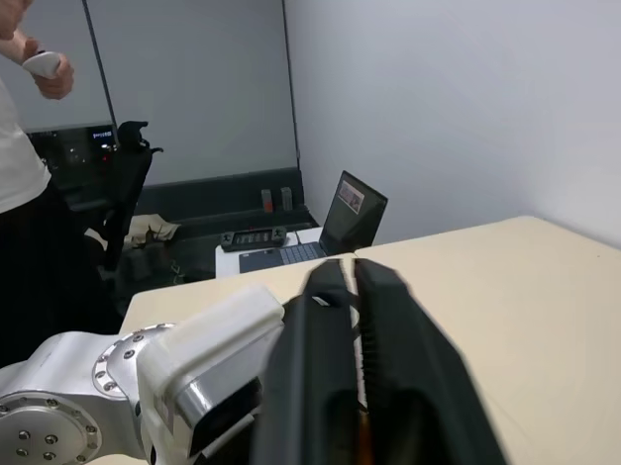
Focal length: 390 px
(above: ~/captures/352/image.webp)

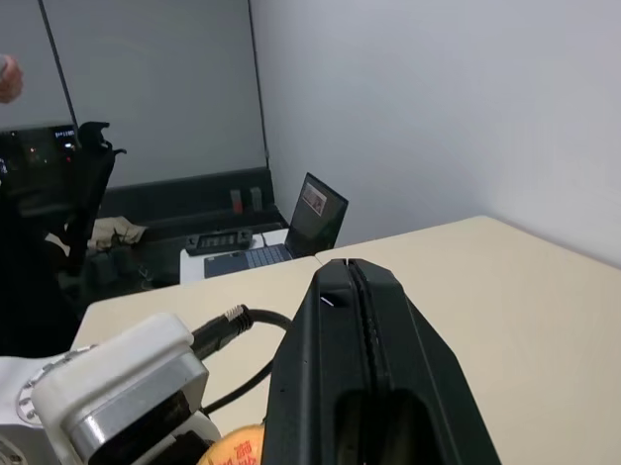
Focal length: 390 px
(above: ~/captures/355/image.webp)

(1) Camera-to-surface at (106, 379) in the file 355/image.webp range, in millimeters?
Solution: 101 mm
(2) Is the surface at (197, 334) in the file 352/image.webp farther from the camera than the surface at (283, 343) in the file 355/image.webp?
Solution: yes
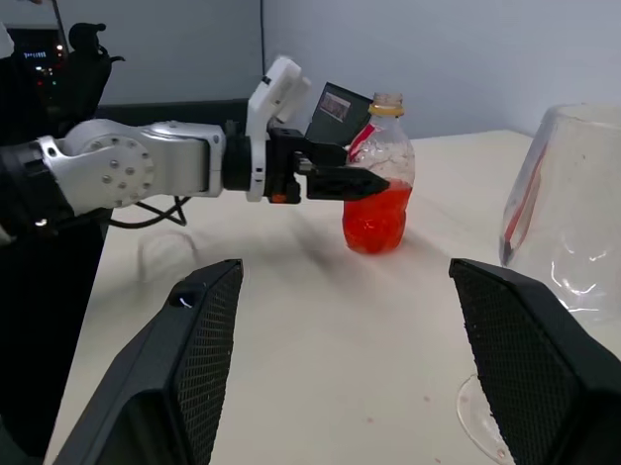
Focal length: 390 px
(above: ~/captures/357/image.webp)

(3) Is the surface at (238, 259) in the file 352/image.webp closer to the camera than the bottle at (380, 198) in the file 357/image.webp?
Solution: no
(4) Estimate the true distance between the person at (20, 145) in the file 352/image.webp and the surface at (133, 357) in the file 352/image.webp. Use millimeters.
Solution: 845 mm
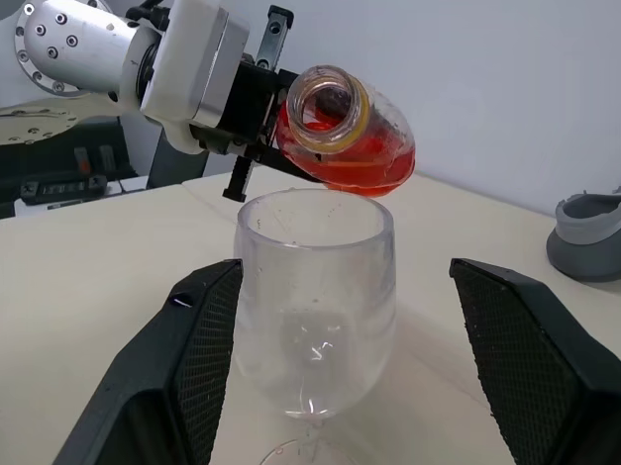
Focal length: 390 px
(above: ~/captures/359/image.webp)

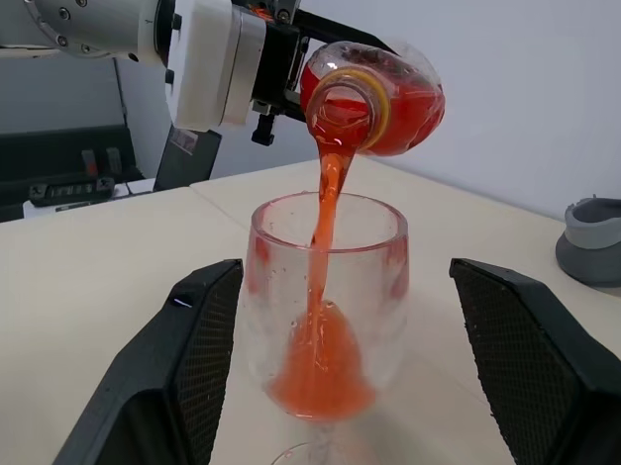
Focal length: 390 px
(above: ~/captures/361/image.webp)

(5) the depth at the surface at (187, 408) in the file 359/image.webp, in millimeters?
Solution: 62 mm
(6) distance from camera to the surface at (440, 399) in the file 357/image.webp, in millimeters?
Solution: 244 mm
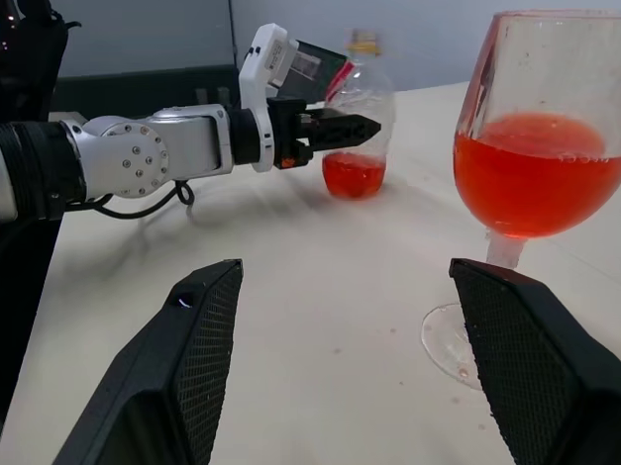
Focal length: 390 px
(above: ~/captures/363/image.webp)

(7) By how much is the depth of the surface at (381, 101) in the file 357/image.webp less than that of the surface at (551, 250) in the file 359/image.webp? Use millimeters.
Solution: 87 mm
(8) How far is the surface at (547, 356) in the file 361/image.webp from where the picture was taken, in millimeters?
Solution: 64 mm
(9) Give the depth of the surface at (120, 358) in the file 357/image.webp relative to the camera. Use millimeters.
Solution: 63 mm
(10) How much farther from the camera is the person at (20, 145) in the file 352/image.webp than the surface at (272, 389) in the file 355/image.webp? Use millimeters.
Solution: 736 mm
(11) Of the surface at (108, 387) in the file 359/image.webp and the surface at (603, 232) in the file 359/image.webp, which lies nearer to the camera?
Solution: the surface at (108, 387) in the file 359/image.webp
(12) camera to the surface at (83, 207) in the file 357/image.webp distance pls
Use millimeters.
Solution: 280 mm
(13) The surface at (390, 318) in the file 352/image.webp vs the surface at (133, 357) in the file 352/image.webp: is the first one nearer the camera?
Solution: yes
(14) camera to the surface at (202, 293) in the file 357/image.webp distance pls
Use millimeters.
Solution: 75 mm
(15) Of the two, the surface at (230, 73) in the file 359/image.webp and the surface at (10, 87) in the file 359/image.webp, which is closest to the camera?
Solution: the surface at (230, 73) in the file 359/image.webp
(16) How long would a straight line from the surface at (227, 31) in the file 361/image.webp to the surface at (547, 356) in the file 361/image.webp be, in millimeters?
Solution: 147 mm
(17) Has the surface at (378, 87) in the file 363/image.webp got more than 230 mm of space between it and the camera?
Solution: yes
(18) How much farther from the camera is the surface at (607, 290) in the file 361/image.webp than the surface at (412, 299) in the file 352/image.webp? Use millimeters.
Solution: 341 mm
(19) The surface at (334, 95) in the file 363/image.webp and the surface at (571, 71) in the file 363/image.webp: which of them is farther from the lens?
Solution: the surface at (334, 95) in the file 363/image.webp
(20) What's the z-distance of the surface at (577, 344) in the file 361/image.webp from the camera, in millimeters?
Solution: 63 mm
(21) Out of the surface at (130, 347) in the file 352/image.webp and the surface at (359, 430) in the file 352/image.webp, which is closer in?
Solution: the surface at (359, 430) in the file 352/image.webp
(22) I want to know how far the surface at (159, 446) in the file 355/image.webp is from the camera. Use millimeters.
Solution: 120 mm
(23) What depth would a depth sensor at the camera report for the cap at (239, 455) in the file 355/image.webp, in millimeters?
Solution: 113 mm
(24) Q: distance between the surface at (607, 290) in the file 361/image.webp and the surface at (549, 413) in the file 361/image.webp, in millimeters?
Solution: 458 mm
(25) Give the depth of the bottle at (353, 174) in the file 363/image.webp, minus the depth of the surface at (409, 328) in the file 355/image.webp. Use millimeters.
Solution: 321 mm
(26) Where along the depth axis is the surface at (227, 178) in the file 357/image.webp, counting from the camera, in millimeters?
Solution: 329 mm
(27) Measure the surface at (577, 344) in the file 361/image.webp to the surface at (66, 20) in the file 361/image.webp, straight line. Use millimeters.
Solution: 246 mm
